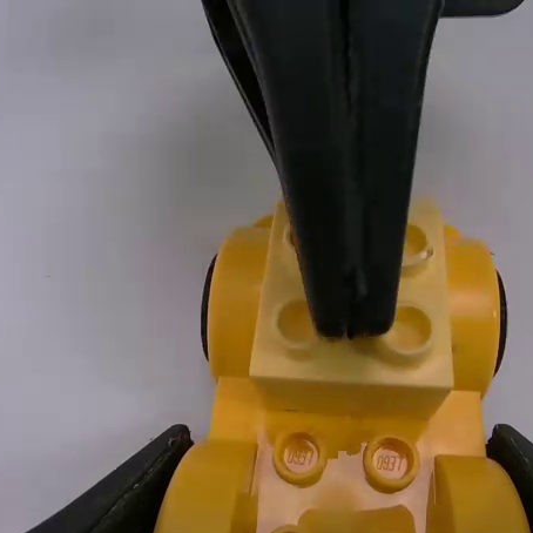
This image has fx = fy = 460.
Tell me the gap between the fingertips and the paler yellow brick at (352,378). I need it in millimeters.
That's about 31 mm.
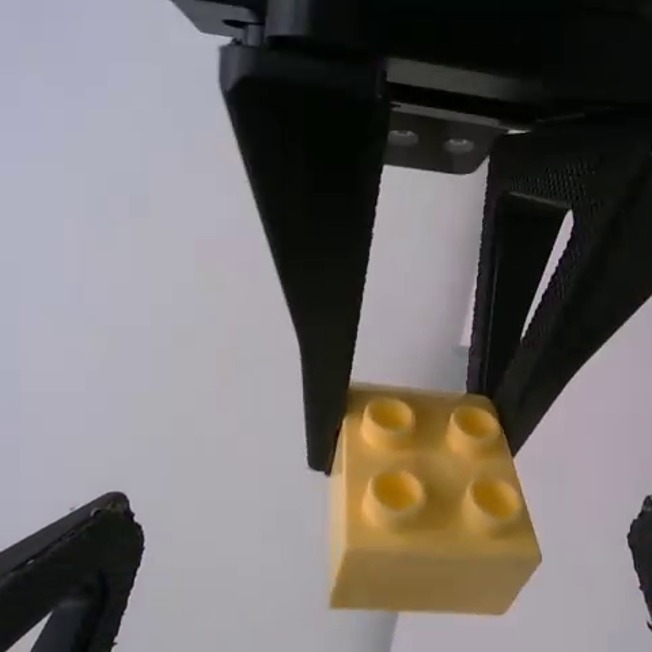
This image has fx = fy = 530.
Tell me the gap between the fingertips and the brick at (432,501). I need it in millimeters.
That's about 17 mm.
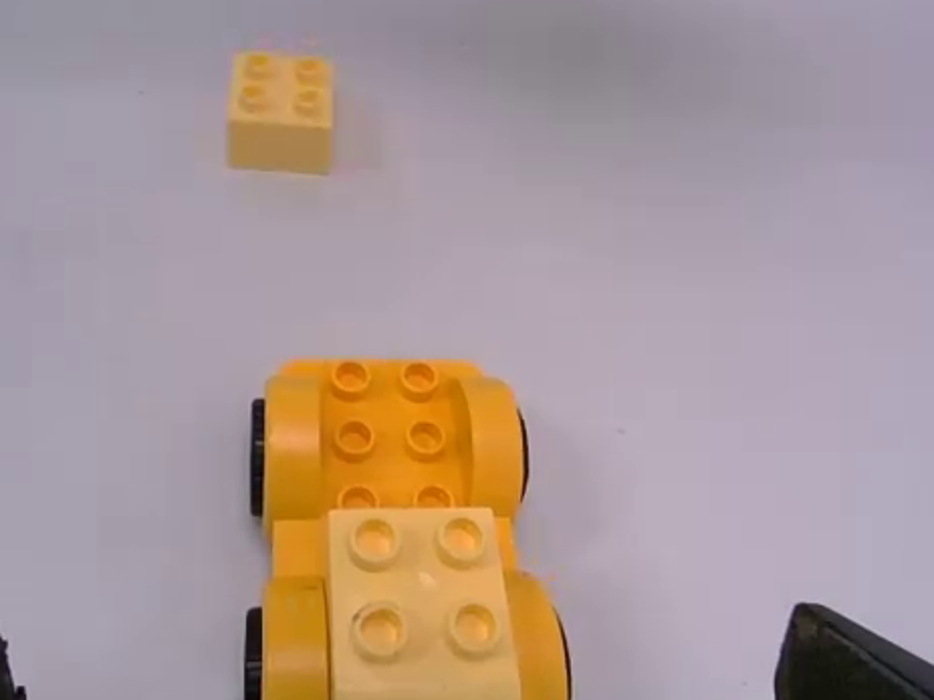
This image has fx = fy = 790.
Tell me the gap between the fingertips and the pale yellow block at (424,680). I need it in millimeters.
That's about 42 mm.
